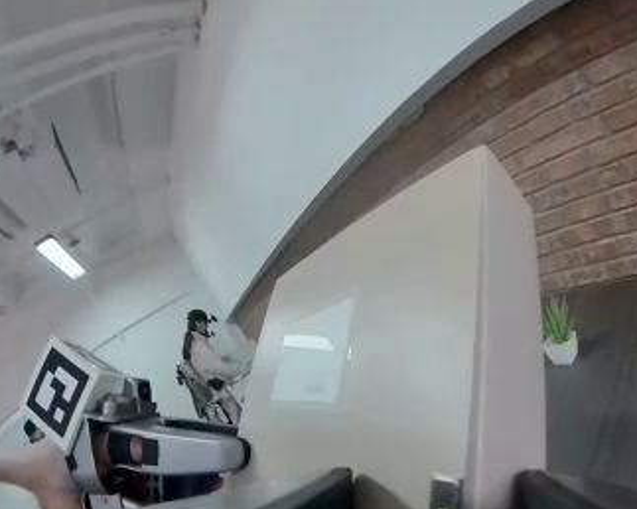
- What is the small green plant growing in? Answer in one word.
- Pot
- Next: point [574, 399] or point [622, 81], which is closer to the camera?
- Of point [574, 399] and point [622, 81], the shallower in depth is point [574, 399].
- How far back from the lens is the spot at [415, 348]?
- The camera depth at the spot at [415, 348] is 0.092 m.
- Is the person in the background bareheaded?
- No, the person is wearing a dark cap.
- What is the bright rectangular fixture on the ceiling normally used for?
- It is used to light up the room.
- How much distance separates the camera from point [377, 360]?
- Along the camera's viewing axis, point [377, 360] is 0.103 m out.
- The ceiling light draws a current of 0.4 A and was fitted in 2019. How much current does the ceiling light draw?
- 0.4 A
